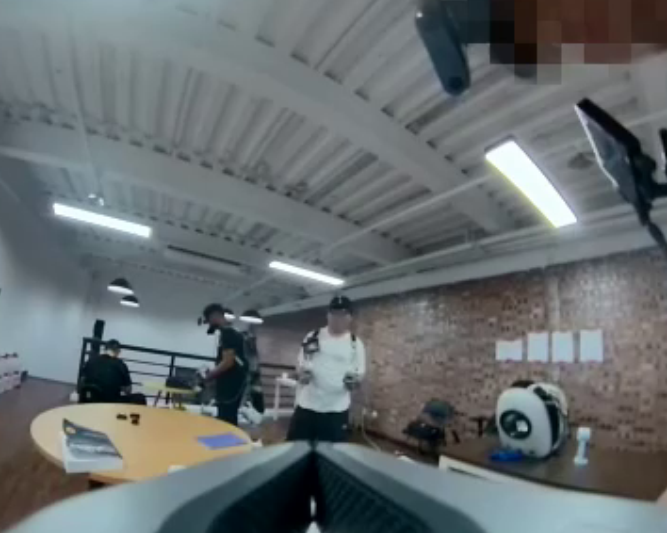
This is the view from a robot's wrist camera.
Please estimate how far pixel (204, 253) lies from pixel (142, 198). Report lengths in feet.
4.4

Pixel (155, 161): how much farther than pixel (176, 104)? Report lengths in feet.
1.6

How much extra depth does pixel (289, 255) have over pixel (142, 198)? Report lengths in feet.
5.4

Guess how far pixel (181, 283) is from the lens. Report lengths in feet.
15.3

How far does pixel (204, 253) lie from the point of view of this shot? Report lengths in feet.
14.2

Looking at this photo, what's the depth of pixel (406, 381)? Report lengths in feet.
12.3

